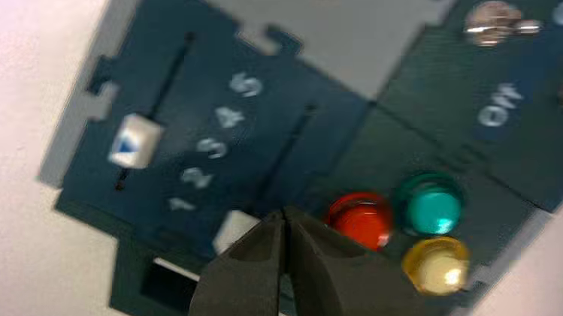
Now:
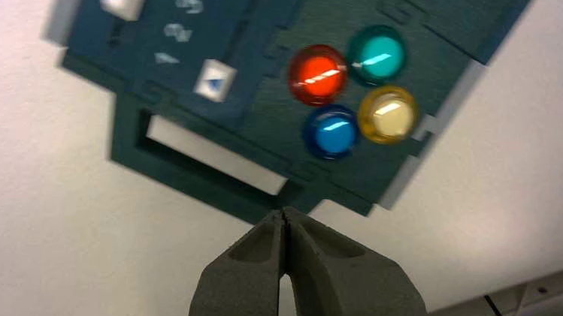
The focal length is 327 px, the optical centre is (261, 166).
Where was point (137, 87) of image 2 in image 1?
[145, 234]
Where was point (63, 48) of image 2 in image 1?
[57, 190]
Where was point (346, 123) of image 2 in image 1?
hidden
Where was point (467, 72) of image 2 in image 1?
[530, 220]
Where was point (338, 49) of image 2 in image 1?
[386, 198]
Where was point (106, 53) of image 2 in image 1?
[109, 198]
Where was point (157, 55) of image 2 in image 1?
[170, 201]
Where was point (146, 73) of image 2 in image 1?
[157, 219]
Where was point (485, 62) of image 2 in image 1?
[551, 210]
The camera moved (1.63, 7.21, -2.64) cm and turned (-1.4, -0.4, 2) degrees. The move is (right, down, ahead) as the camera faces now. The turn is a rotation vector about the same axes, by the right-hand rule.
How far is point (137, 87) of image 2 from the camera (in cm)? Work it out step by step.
In image 1: (145, 234)
Lens distortion: small
Without the rotation = (145, 234) rotated by (1.4, 0.4, -2) degrees = (150, 229)
Parallax in y = 229 - 87 = 142 px
Pixels from centre = 229 - 166 = 63 px
Depth = (focal length × move down - pixels from centre × move ahead) / parallax = (327 × 7.21 - 63 × (-2.64)) / 142 = (2357.67 - (-166.32)) / 142 = 2523.99 / 142 = 17.8 cm
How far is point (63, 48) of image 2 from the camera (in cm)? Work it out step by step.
In image 1: (57, 190)
Lens distortion: small
Without the rotation = (57, 190) rotated by (1.4, 0.4, -2) degrees = (61, 189)
Parallax in y = 189 - 48 = 141 px
Pixels from centre = 189 - 166 = 23 px
Depth = (focal length × move down - pixels from centre × move ahead) / parallax = (327 × 7.21 - 23 × (-2.64)) / 141 = (2357.67 - (-60.72)) / 141 = 2418.39 / 141 = 17.2 cm
